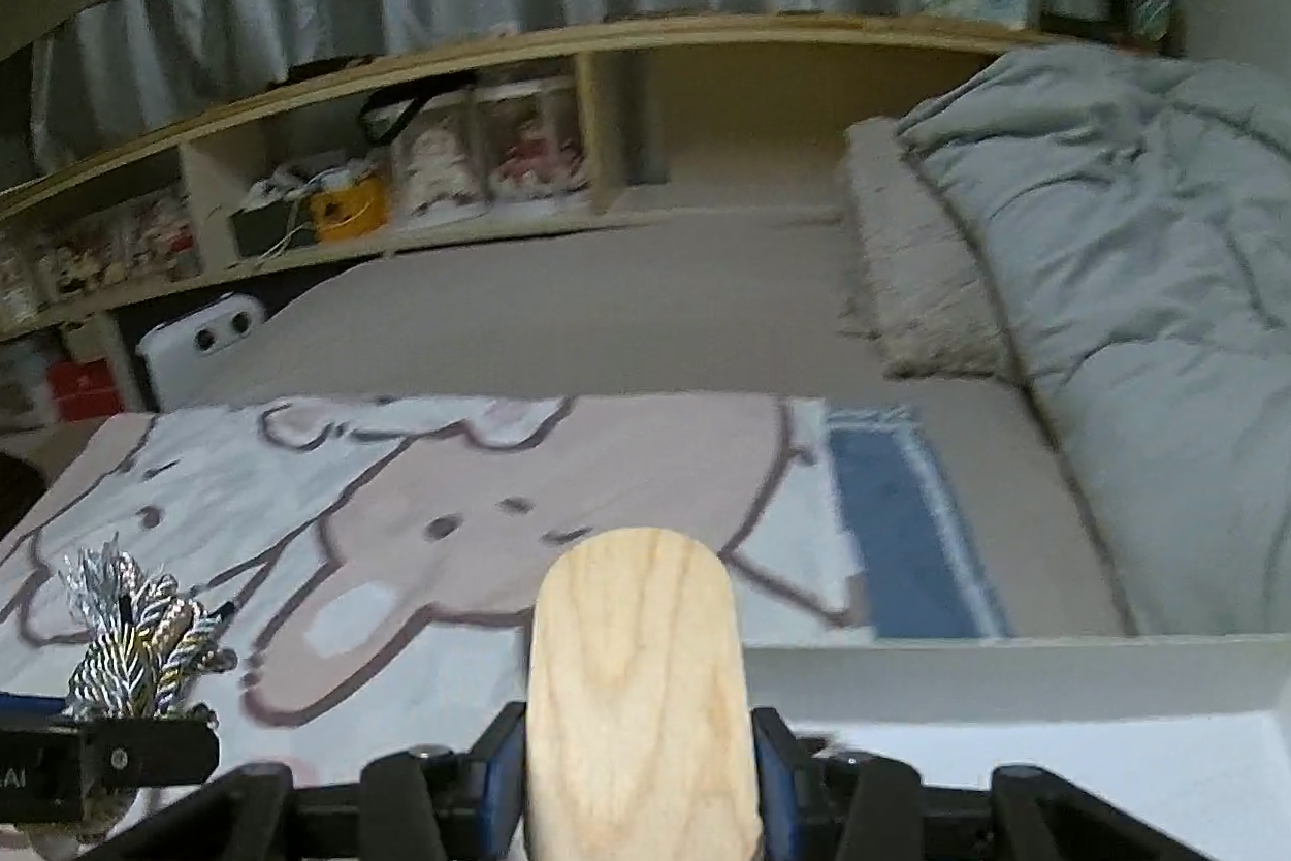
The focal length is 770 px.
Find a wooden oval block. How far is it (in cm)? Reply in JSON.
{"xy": [644, 829], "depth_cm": 10.9}
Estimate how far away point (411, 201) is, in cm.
112.0
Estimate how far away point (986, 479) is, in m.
0.536
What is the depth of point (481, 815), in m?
0.096
